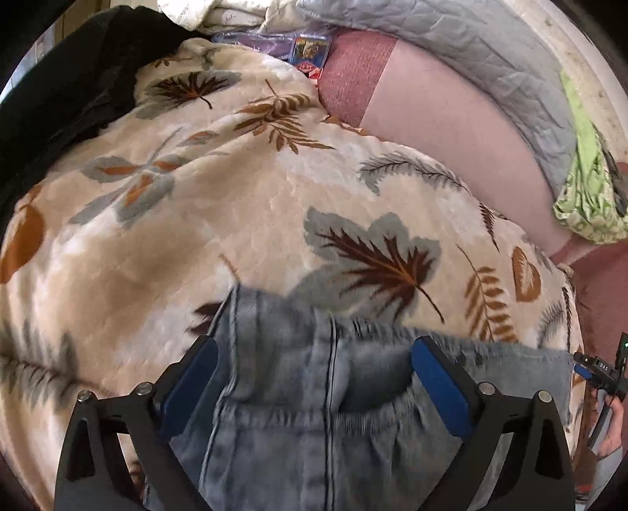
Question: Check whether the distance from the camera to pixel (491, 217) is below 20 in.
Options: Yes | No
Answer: Yes

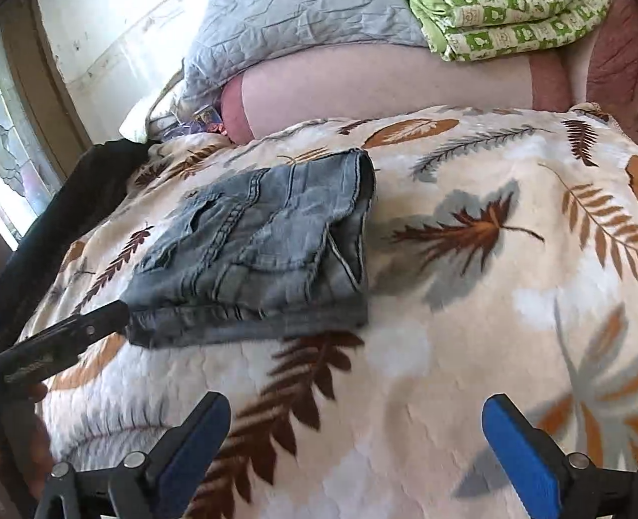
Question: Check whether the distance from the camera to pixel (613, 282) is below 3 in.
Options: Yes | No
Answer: No

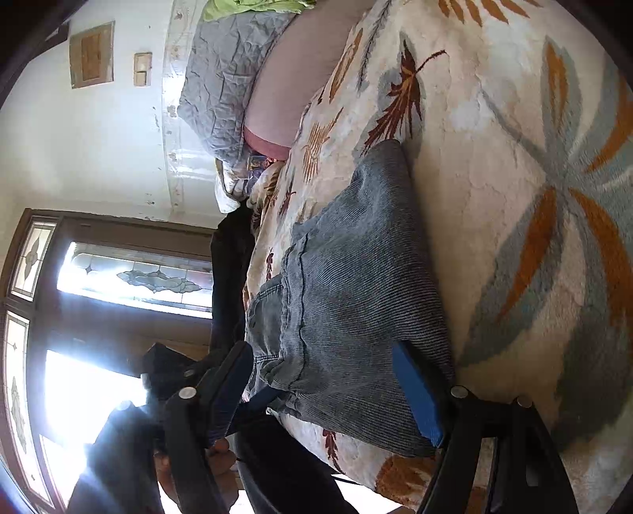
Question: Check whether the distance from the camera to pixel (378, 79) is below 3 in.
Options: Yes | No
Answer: No

